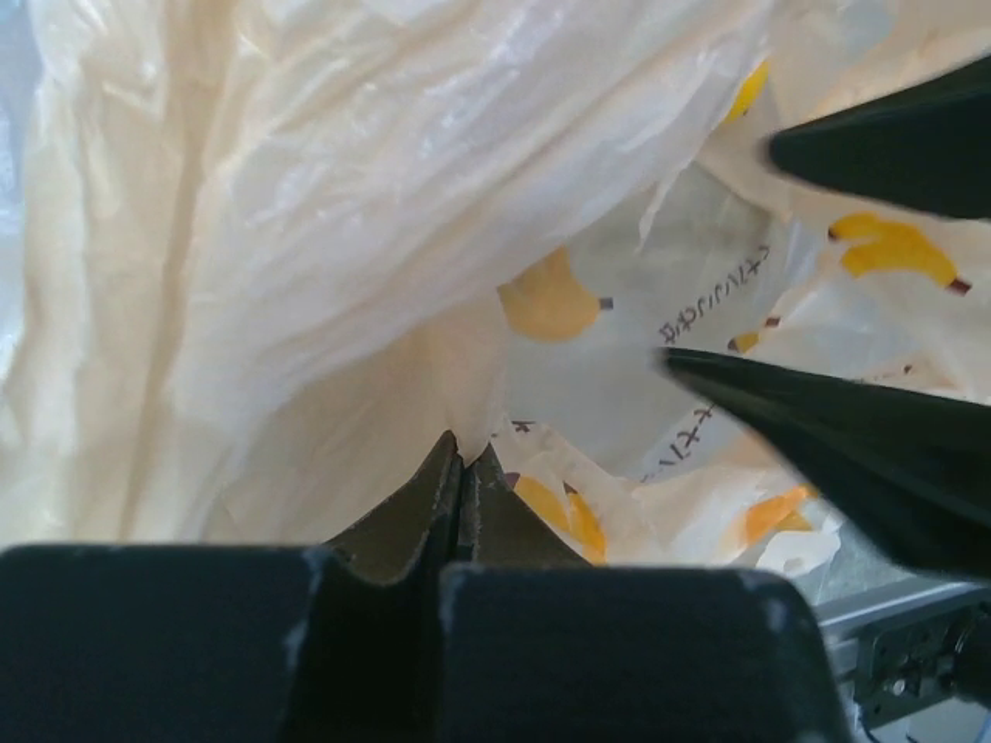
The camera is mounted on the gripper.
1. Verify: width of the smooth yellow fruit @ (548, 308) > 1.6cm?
Yep.
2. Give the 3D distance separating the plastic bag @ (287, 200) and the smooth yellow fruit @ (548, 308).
Roughly 11.7cm.
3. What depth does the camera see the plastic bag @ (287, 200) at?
Roughly 21.0cm.
